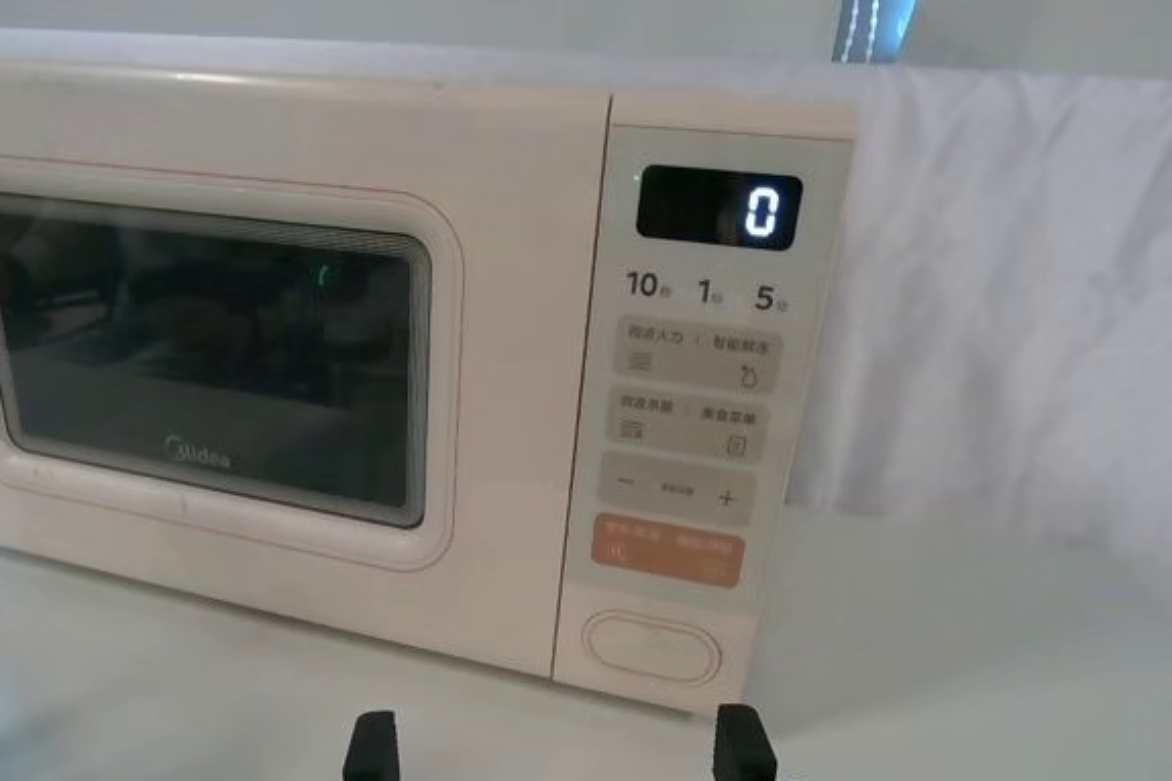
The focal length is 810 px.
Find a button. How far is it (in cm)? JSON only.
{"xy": [653, 641], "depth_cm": 33.4}
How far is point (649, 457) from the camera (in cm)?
30.6
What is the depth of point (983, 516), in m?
0.643
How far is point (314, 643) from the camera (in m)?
0.386
